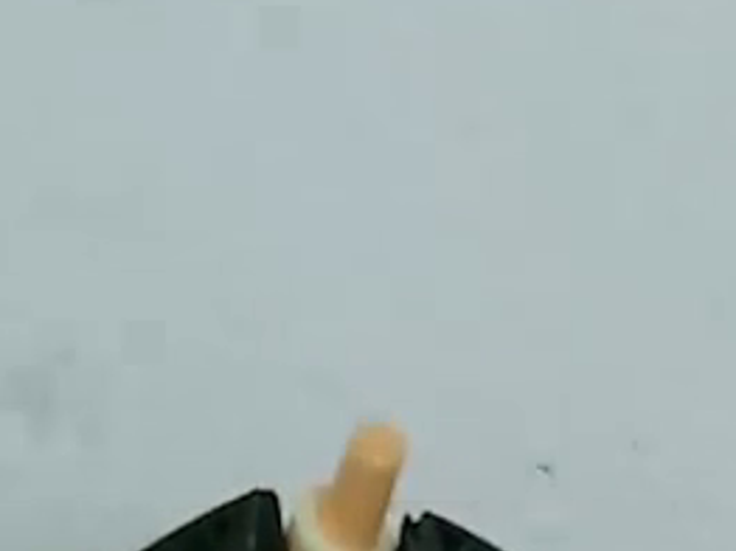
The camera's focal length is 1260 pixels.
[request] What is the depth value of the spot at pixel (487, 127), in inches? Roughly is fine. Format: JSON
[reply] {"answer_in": 9}
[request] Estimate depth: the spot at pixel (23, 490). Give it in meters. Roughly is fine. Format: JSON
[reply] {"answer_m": 0.24}
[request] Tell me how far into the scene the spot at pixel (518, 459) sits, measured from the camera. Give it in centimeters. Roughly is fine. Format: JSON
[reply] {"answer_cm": 23}
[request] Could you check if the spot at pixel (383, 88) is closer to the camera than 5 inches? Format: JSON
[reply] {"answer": false}
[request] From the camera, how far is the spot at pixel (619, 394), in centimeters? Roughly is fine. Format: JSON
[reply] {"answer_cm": 22}
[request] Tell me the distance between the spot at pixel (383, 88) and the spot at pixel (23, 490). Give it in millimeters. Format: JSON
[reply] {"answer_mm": 101}
